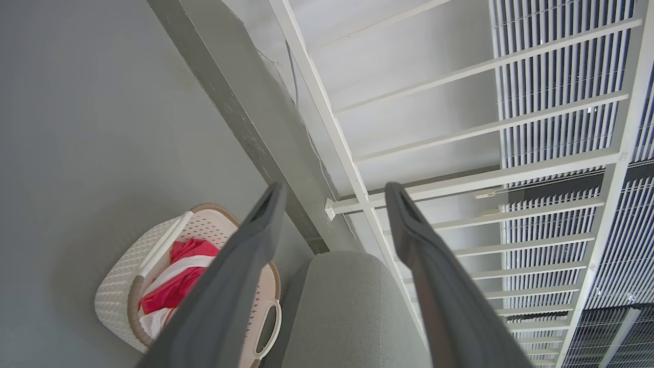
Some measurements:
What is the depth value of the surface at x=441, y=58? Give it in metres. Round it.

0.87m.

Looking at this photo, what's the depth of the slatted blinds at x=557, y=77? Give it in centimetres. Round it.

Approximately 66cm.

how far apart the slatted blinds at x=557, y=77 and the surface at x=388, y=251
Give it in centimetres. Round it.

The distance is about 84cm.

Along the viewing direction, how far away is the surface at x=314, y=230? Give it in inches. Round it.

About 36in from the camera.

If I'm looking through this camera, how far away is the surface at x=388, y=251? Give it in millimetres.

The camera is 1110mm from the surface at x=388, y=251.

